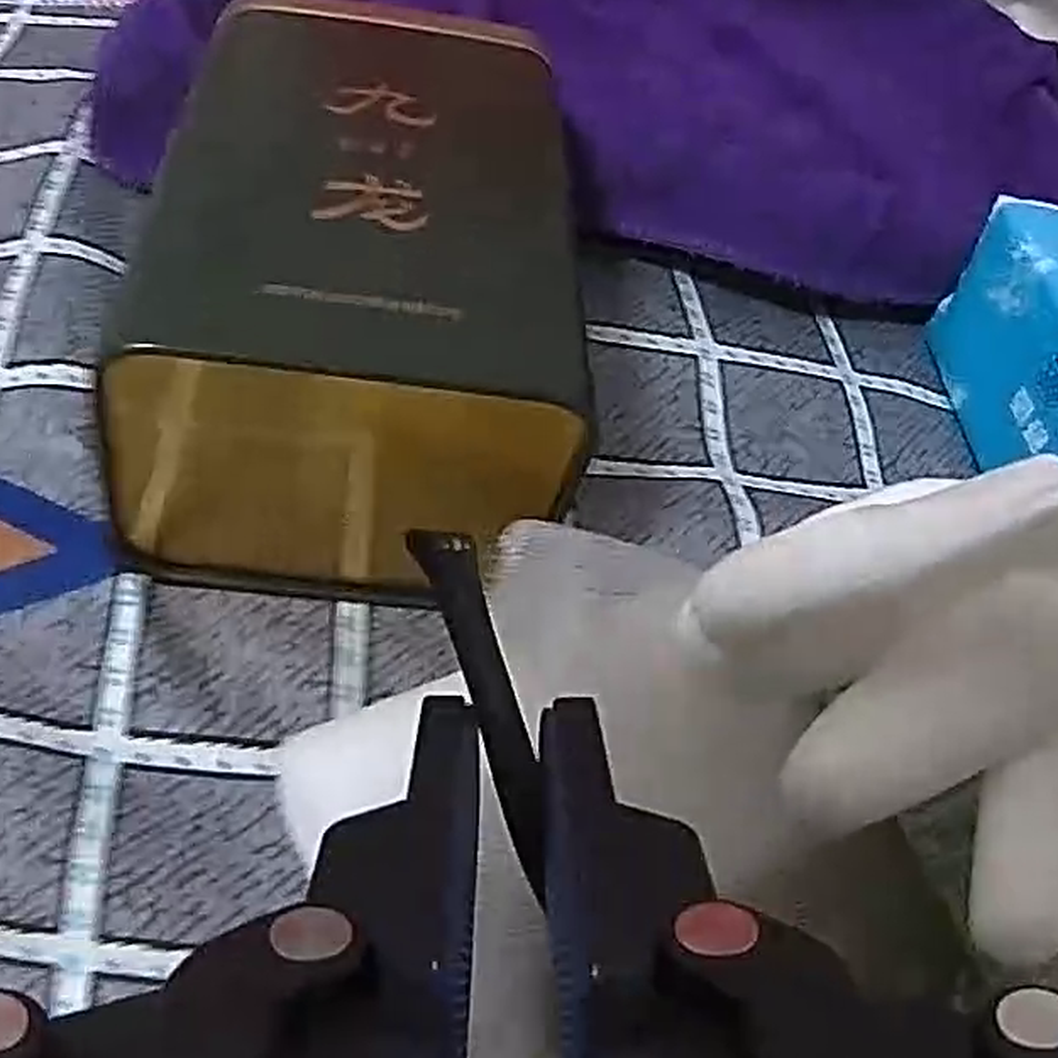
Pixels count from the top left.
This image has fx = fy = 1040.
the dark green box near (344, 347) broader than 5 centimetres Yes.
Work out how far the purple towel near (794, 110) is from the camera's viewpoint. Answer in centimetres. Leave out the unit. 35.2
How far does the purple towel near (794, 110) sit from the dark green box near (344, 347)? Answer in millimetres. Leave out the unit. 264
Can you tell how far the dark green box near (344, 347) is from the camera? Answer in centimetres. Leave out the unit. 15.2
